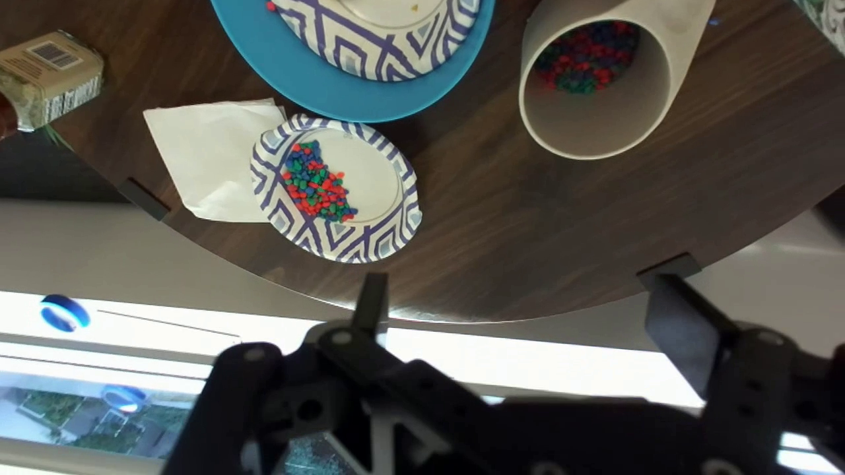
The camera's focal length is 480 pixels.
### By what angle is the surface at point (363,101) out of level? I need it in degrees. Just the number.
62

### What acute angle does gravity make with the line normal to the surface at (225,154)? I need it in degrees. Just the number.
7

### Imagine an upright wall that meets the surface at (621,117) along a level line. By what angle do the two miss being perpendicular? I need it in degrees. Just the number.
89

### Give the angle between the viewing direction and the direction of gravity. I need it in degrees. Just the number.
40

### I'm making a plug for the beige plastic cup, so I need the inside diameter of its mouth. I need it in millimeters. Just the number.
79

